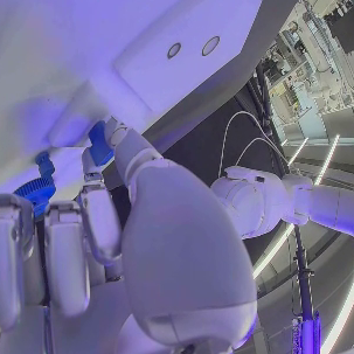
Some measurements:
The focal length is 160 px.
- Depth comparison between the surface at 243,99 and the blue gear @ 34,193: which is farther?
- The surface at 243,99.
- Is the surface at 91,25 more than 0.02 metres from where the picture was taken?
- Yes.
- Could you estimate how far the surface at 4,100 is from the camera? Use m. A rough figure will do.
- ~0.04 metres.
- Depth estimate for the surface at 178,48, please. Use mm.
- ~109 millimetres.
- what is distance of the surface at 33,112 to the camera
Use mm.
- ~64 millimetres.
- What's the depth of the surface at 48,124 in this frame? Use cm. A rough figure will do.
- ~8 centimetres.
